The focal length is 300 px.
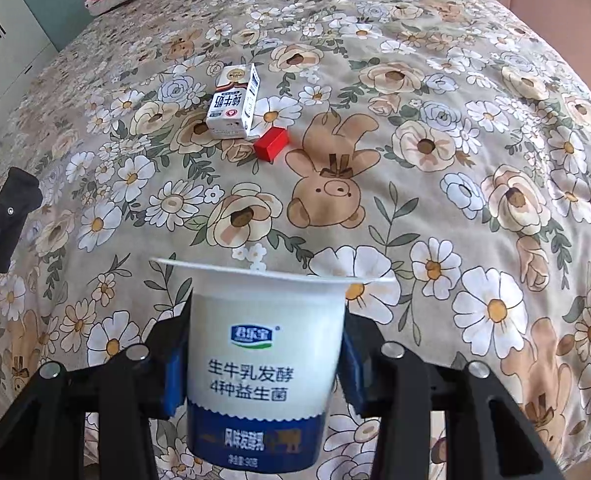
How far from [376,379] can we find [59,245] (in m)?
0.43

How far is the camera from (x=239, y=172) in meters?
0.33

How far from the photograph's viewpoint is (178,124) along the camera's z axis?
39.9cm

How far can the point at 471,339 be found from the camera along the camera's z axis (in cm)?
20.2

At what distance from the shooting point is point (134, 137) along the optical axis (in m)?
0.41

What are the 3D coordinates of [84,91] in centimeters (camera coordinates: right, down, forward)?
(-53.3, -37.9, 56.7)

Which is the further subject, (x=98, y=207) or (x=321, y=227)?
(x=98, y=207)

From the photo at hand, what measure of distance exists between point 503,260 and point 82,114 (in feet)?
2.45

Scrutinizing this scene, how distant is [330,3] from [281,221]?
1.909ft

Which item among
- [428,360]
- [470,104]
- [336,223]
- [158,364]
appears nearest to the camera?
[158,364]

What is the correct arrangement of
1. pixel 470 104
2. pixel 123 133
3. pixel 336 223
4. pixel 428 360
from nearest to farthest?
pixel 428 360, pixel 336 223, pixel 470 104, pixel 123 133

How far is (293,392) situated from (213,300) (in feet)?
0.10

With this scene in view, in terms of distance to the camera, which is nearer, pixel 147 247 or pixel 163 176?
pixel 147 247

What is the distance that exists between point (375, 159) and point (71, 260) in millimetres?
383

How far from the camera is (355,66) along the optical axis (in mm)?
397

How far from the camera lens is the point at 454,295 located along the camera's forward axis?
22.3 cm

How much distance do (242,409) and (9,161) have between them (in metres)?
0.91

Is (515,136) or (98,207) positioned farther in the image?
(98,207)

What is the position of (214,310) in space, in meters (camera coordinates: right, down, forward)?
(-0.020, 0.018, 0.072)

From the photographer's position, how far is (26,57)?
129.4cm

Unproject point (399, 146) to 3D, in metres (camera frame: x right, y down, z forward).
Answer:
(0.115, -0.099, 0.306)

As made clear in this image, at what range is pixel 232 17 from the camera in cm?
57.3

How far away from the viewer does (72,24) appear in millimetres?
1434
